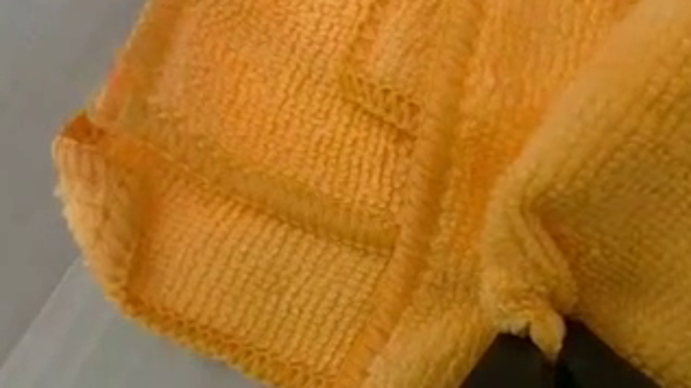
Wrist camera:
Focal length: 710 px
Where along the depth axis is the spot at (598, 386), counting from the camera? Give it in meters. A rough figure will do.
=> 0.08
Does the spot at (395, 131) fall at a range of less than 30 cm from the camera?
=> yep
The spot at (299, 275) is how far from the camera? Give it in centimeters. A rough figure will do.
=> 13
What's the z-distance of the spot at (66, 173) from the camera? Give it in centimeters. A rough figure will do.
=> 14
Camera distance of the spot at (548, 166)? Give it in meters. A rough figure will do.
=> 0.10
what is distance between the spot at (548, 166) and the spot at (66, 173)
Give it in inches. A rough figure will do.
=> 4
